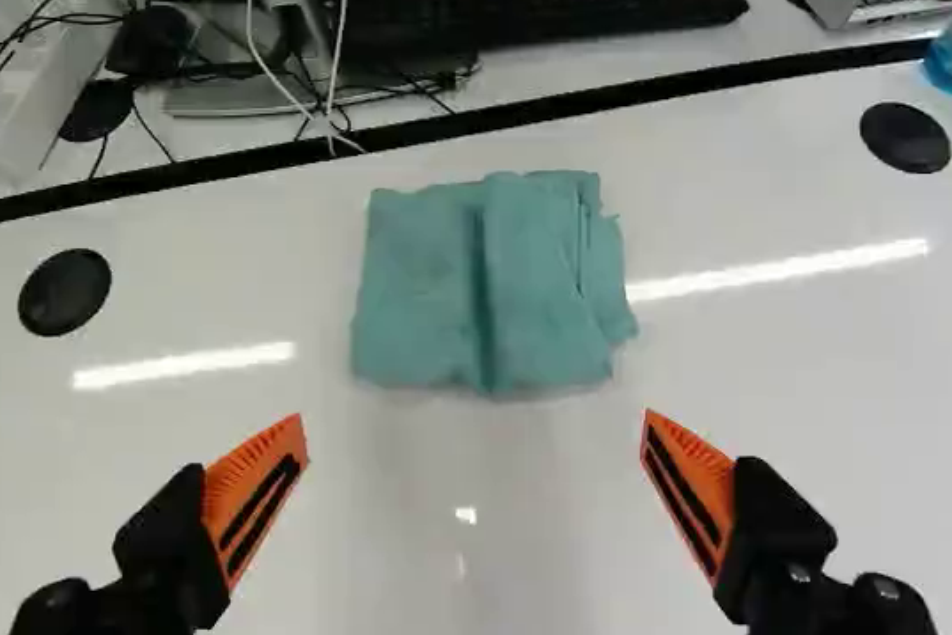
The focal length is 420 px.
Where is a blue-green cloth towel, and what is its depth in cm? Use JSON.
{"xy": [493, 279], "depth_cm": 34.7}
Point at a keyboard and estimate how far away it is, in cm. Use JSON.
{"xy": [500, 4], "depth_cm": 44.3}
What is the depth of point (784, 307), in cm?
35.7
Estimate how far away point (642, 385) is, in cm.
34.0
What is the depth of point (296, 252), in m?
0.394
